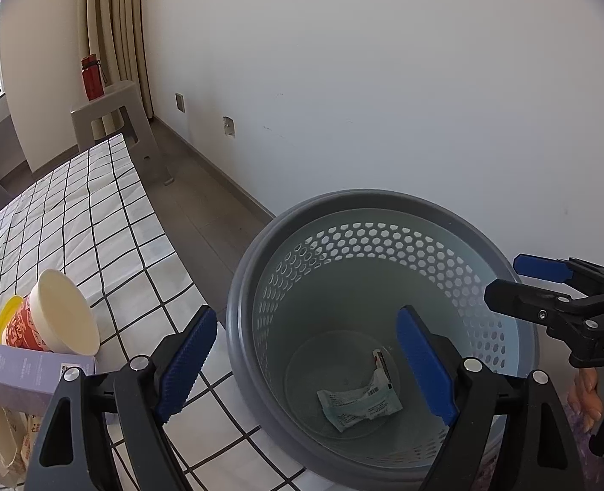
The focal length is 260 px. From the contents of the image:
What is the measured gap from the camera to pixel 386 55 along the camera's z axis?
30.8 cm

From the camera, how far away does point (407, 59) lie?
0.29 m

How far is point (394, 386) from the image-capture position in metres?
0.35

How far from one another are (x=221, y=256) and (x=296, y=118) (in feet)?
1.50

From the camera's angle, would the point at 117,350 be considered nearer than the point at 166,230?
Yes

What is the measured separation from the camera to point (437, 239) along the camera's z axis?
10.36 inches

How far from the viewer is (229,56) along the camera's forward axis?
22.92 inches

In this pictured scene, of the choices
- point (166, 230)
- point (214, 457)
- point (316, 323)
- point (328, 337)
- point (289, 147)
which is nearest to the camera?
point (214, 457)

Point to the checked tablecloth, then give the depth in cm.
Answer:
[105,220], 24.0 cm

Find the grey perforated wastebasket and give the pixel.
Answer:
[237, 297]

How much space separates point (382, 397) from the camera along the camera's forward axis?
0.32 m

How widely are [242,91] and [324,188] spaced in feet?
1.21

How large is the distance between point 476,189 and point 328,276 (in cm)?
25.2

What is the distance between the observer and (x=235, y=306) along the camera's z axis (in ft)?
0.53

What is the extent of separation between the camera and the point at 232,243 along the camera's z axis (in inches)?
31.84

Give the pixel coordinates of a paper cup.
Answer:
(56,316)

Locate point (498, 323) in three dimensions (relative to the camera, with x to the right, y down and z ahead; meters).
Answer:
(0.196, 0.078, 0.200)

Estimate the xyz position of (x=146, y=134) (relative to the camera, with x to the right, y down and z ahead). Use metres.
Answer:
(-0.609, -0.433, 0.827)

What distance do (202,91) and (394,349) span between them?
97.1cm

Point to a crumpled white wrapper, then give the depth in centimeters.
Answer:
[359,404], 30.8 centimeters

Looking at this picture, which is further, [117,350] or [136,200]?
[136,200]

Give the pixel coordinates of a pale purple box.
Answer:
(15, 372)
